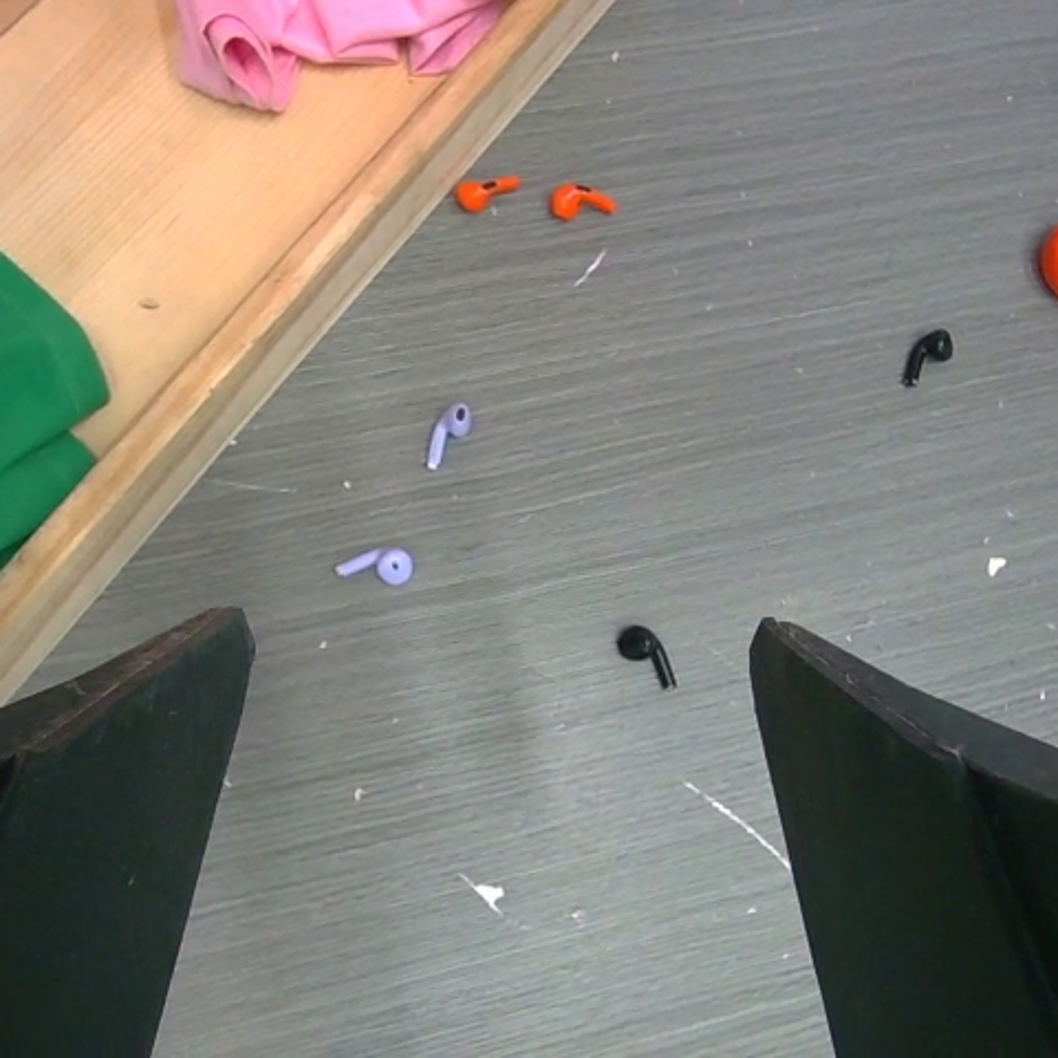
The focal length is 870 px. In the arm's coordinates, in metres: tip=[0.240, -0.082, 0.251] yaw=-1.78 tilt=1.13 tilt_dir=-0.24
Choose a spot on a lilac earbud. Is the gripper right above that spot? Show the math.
Lilac earbud: at (457, 419)
Where the gripper would land: (462, 703)
Error right in the picture ≈ -0.004 m
Error up in the picture ≈ 0.127 m
Picture right, in the arm's axes = (cos(yaw), sin(yaw)) = (cos(-1.78), sin(-1.78)) = (-0.208, -0.978)
Picture up, in the arm's axes = (-sin(yaw), cos(yaw)) = (0.978, -0.208)
Move = error right × picture right + error up × picture up = -0.004 × (-0.208, -0.978) + 0.127 × (0.978, -0.208) = (0.125, -0.023) m
Target = tip + move = (0.240, -0.082) + (0.125, -0.023) = (0.365, -0.105) m
Length of the move = √(0.125² + (-0.023)²) = 0.127 m
Lined up (within 0.02 m)? 0.127 ≥ 0.02, so no
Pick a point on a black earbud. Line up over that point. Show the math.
Black earbud: at (638, 644)
Where the gripper would land: (462, 703)
Error right in the picture ≈ 0.077 m
Error up in the picture ≈ 0.026 m
Picture right, in the arm's axes = (cos(yaw), sin(yaw)) = (cos(-1.78), sin(-1.78)) = (-0.208, -0.978)
Picture up, in the arm's axes = (-sin(yaw), cos(yaw)) = (0.978, -0.208)
Move = error right × picture right + error up × picture up = 0.077 × (-0.208, -0.978) + 0.026 × (0.978, -0.208) = (0.009, -0.081) m
Target = tip + move = (0.240, -0.082) + (0.009, -0.081) = (0.249, -0.163) m
Length of the move = √(0.009² + (-0.081)²) = 0.081 m
Lined up before moving (within 0.02 m)? 0.081 ≥ 0.02, so no
